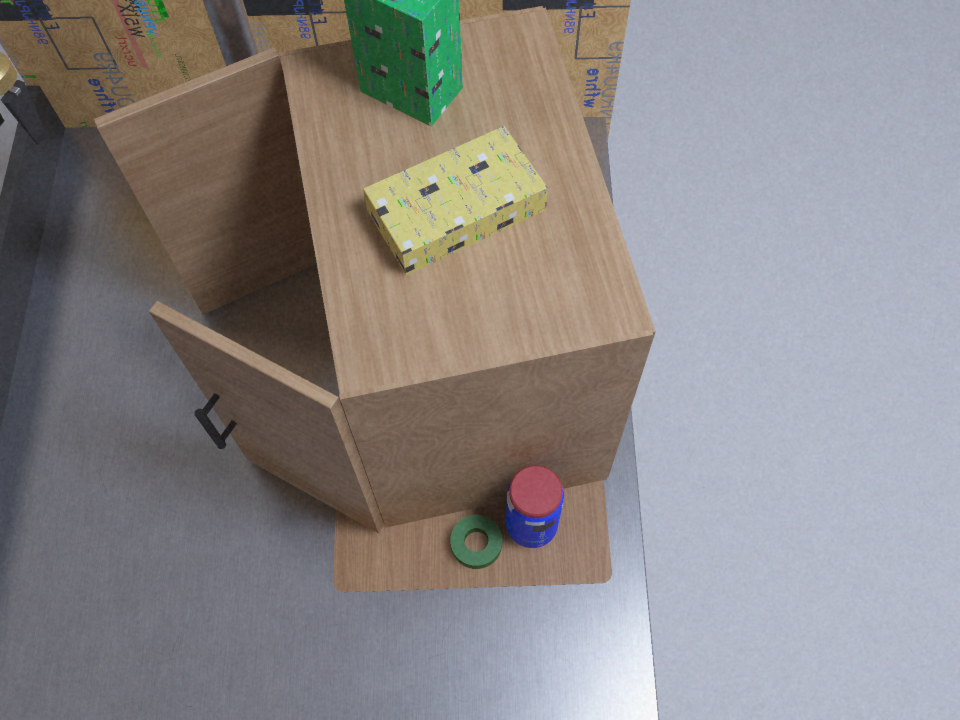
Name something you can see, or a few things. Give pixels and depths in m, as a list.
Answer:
- box (455,199): 0.970 m

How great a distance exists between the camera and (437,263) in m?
0.985

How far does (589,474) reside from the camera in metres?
1.301

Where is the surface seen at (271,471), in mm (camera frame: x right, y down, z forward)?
(-285, 153, 1334)

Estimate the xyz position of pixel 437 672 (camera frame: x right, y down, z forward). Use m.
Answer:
(-0.054, 0.394, 1.230)

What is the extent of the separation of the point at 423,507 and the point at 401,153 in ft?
1.544

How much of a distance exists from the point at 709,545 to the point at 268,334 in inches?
48.07

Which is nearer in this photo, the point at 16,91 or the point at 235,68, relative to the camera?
the point at 235,68

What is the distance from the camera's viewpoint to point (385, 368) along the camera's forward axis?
36.81 inches

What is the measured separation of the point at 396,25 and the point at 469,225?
0.675ft

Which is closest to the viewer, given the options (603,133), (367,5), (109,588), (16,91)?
(367,5)

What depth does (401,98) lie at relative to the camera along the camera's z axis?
1047 mm

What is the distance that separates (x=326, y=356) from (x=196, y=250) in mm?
238

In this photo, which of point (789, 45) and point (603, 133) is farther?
point (789, 45)

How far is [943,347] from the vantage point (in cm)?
241.7

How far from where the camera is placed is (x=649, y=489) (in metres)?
2.268

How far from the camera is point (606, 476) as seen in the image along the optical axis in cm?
132.5

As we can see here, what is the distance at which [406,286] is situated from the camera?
0.974m
